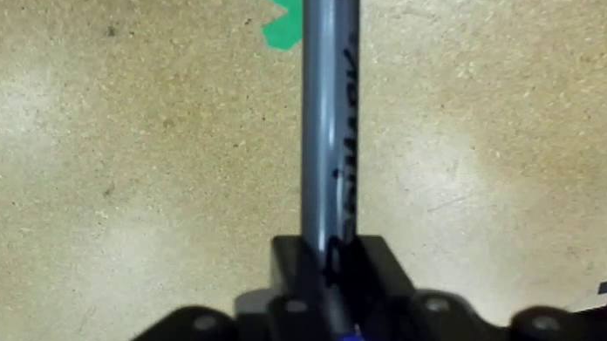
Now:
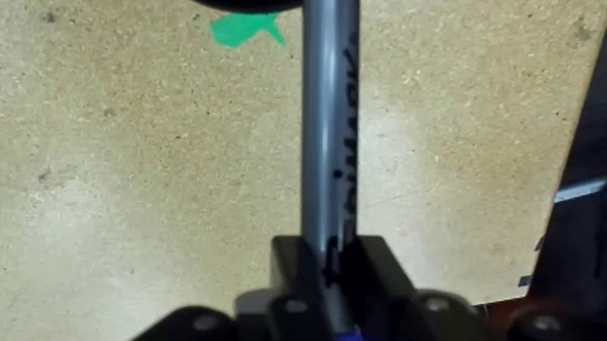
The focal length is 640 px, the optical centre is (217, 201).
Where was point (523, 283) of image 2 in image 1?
[604, 290]
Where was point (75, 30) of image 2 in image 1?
[134, 42]
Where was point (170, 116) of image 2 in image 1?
[227, 124]
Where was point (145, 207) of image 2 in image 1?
[206, 220]
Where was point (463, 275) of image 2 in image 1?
[538, 282]
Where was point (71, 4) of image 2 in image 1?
[129, 17]
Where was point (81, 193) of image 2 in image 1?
[144, 208]
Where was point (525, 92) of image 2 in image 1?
[585, 79]
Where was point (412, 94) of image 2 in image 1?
[467, 88]
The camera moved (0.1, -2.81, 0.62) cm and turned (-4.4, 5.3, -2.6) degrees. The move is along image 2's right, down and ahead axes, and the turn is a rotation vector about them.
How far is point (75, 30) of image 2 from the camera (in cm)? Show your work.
In image 1: (134, 42)
Lens distortion: small
With the camera's turn undone = (134, 42) rotated by (4.4, -5.3, 2.6) degrees = (79, -20)
Disparity in y = -20 − 30 = -50 px
Pixels from centre = -20 − 201 = -221 px
Depth = (focal length × move down − pixels from centre × move ahead) / disparity = (640 × (-2.81) − (-221) × 0.62) / (-50) = (-1798.4 − (-137.02)) / (-50) = -1661.38 / (-50) = 33.2 cm
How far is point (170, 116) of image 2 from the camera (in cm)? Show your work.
In image 1: (227, 124)
Lens distortion: small
With the camera's turn undone = (227, 124) rotated by (4.4, -5.3, 2.6) degrees = (172, 72)
Disparity in y = 72 − 116 = -44 px
Pixels from centre = 72 − 201 = -129 px
Depth = (focal length × move down − pixels from centre × move ahead) / disparity = (640 × (-2.81) − (-129) × 0.62) / (-44) = (-1798.4 − (-79.98)) / (-44) = -1718.42 / (-44) = 39.1 cm
